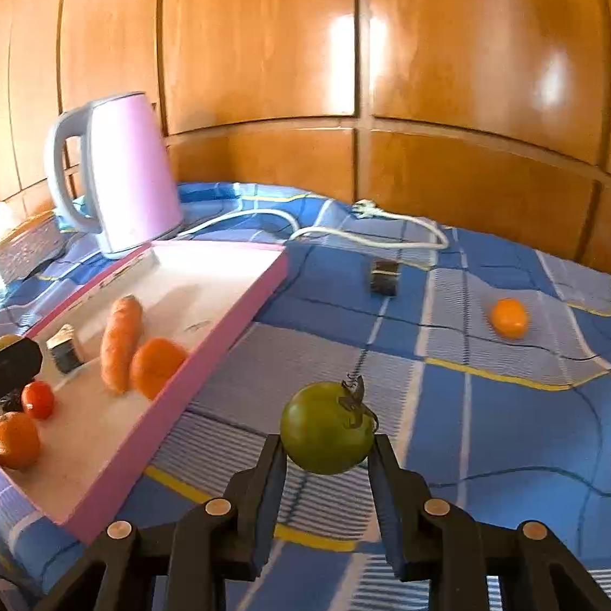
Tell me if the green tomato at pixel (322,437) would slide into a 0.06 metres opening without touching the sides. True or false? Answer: true
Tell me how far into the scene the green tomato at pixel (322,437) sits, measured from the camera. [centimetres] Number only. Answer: 10.4
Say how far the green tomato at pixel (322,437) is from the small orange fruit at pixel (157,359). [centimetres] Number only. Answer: 12.7
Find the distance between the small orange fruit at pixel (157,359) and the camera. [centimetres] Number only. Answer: 18.0
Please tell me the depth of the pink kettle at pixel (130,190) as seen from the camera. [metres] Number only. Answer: 0.349
